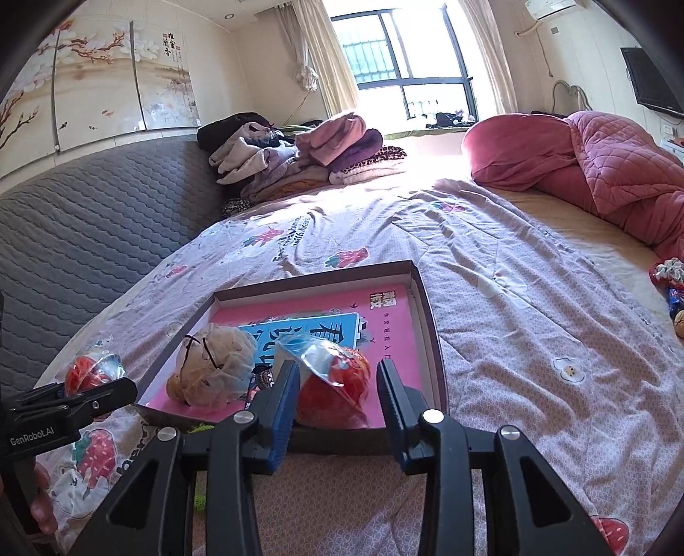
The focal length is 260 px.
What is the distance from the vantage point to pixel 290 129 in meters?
1.587

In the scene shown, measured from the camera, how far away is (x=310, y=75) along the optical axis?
1906mm

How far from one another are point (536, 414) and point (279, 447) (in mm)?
175

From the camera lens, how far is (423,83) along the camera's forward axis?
236.2cm

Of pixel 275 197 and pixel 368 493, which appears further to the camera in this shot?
pixel 275 197

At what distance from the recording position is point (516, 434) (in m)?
0.061

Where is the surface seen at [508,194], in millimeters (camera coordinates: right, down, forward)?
(454, -280, 556)

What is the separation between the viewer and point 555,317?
20.2 cm

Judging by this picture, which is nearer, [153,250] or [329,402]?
[329,402]

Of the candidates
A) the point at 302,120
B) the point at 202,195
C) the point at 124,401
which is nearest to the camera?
the point at 124,401

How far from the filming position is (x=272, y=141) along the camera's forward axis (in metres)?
1.255

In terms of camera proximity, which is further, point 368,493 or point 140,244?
point 140,244

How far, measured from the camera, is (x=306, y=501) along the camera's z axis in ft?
0.432

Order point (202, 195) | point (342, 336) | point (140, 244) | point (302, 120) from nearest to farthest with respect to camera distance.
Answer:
point (342, 336) < point (140, 244) < point (202, 195) < point (302, 120)

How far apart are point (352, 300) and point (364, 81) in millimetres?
3529

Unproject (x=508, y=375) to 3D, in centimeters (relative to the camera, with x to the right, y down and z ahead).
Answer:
(13.3, 6.0, 17.0)

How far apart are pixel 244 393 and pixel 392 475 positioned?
0.492 feet

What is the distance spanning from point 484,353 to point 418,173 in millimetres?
932

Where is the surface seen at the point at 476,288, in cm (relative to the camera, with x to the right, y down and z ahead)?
(16.3, -1.3, 28.2)

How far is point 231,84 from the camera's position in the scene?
1751 millimetres

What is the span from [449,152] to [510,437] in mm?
2964

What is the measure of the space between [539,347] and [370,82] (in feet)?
11.759

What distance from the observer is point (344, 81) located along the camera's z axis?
1882 mm
